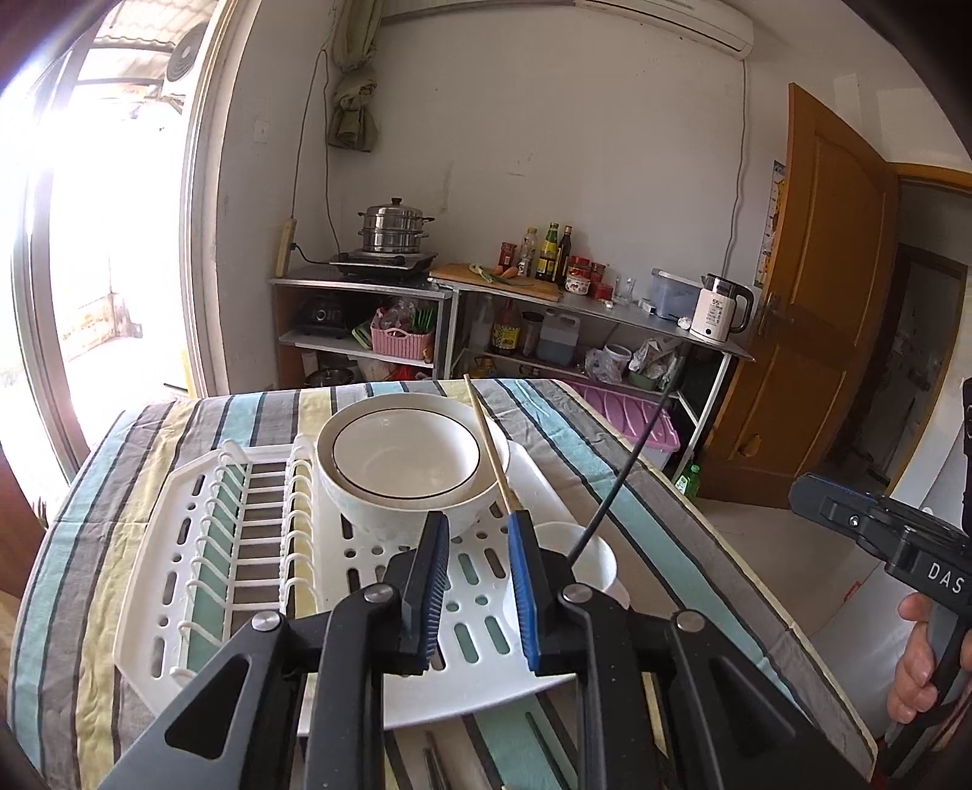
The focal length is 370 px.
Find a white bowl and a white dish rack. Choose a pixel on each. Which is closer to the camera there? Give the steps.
White bowl: pixel (393, 454), depth ≈ 31.6 cm
White dish rack: pixel (244, 536), depth ≈ 26.3 cm
Comparison: 26.3 < 31.6
Closer to the camera: white dish rack
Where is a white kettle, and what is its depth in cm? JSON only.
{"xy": [717, 305], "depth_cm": 105.0}
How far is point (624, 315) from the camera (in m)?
1.203
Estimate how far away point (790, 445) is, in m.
1.331
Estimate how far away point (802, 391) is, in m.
1.193
